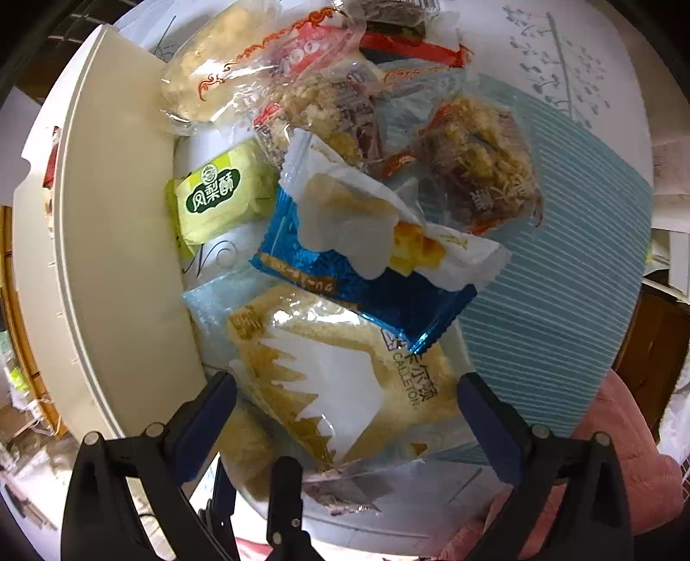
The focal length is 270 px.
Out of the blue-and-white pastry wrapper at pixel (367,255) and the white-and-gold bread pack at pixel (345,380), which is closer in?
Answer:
The blue-and-white pastry wrapper.
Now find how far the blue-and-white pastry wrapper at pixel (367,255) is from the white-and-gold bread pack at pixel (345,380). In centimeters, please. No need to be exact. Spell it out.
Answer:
Five centimetres.
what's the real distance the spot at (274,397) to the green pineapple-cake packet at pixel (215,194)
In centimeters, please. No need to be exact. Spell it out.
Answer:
Eleven centimetres.
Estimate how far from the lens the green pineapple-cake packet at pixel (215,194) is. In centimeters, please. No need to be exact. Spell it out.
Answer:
Twelve centimetres.
